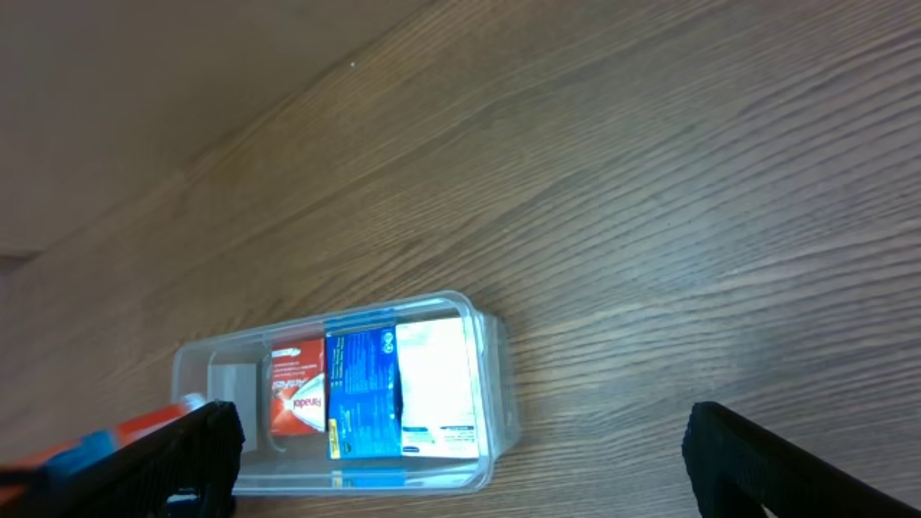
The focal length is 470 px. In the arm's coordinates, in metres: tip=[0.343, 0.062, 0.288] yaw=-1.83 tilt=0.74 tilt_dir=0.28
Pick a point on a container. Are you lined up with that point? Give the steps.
Container: at (446, 479)
Spot straight below the gripper: (623, 367)
Gap right in the picture ≈ -0.121 m
Gap up in the picture ≈ -0.082 m
Picture right, in the arm's axes = (cos(yaw), sin(yaw)) = (cos(-1.83), sin(-1.83)) = (-0.256, -0.967)
Picture up, in the arm's axes = (-sin(yaw), cos(yaw)) = (0.967, -0.256)
Move = gap right * picture right + gap up * picture up = -0.121 * (-0.256, -0.967) + (-0.082) * (0.967, -0.256) = (-0.048, 0.138) m
Goal = tip + move = (0.343, 0.062) + (-0.048, 0.138) = (0.295, 0.200) m
Length of the move = sqrt((-0.048)^2 + 0.138^2) = 0.146 m
Lined up (within 0.02 m)? 0.146 >= 0.02, so no
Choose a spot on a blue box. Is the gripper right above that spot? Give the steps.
Blue box: at (363, 371)
Spot straight below the gripper: (623, 367)
Gap right in the picture ≈ -0.219 m
Gap up in the picture ≈ -0.007 m
Picture right, in the arm's axes = (cos(yaw), sin(yaw)) = (cos(-1.83), sin(-1.83)) = (-0.256, -0.967)
Picture up, in the arm's axes = (-sin(yaw), cos(yaw)) = (0.967, -0.256)
Move = gap right * picture right + gap up * picture up = -0.219 * (-0.256, -0.967) + (-0.007) * (0.967, -0.256) = (0.049, 0.214) m
Goal = tip + move = (0.343, 0.062) + (0.049, 0.214) = (0.392, 0.276) m
Length of the move = sqrt(0.049^2 + 0.214^2) = 0.220 m
Lined up (within 0.02 m)? 0.220 >= 0.02, so no
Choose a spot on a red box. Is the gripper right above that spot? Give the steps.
Red box: at (298, 380)
Spot straight below the gripper: (623, 367)
Gap right in the picture ≈ -0.300 m
Gap up in the picture ≈ -0.019 m
Picture right, in the arm's axes = (cos(yaw), sin(yaw)) = (cos(-1.83), sin(-1.83)) = (-0.256, -0.967)
Picture up, in the arm's axes = (-sin(yaw), cos(yaw)) = (0.967, -0.256)
Move = gap right * picture right + gap up * picture up = -0.300 * (-0.256, -0.967) + (-0.019) * (0.967, -0.256) = (0.058, 0.295) m
Goal = tip + move = (0.343, 0.062) + (0.058, 0.295) = (0.401, 0.357) m
Length of the move = sqrt(0.058^2 + 0.295^2) = 0.301 m
Lined up (within 0.02 m)? 0.301 >= 0.02, so no
